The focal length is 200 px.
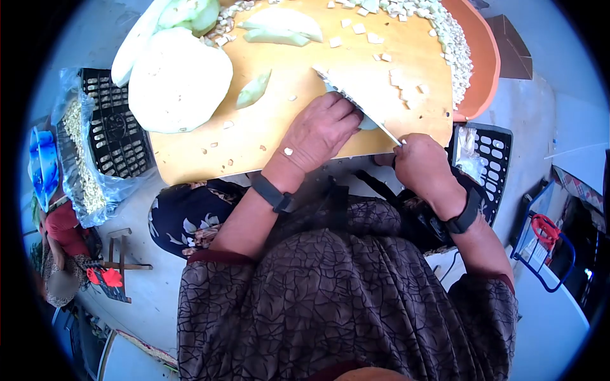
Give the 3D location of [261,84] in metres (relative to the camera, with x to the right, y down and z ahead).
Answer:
(-0.086, -0.160, 0.241)

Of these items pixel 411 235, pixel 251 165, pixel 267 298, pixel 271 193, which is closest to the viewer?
pixel 267 298

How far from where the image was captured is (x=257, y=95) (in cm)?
25.1

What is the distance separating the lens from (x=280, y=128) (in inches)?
11.55

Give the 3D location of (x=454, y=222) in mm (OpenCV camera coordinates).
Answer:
(167, 35, 202)

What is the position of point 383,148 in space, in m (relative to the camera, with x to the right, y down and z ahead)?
(0.113, -0.083, 0.335)

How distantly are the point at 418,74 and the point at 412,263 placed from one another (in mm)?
325

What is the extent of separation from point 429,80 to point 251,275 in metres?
0.444

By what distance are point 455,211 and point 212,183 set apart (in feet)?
1.208

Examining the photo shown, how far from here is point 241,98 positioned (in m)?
0.235

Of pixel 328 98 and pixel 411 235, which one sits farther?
pixel 411 235

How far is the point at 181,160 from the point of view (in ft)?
0.892

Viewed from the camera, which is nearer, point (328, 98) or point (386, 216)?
point (328, 98)

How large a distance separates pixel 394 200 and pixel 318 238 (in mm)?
221

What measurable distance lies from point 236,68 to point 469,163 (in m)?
0.800

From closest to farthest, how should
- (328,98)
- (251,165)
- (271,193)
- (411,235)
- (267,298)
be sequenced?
(267,298) → (328,98) → (271,193) → (251,165) → (411,235)

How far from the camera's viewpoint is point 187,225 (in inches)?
9.01

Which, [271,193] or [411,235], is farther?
[411,235]

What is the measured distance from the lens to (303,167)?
0.276 meters

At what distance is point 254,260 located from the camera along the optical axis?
0.844 ft

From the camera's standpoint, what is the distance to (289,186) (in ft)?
0.901

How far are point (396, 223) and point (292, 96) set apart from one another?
0.282 meters

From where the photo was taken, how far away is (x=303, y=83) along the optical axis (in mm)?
267
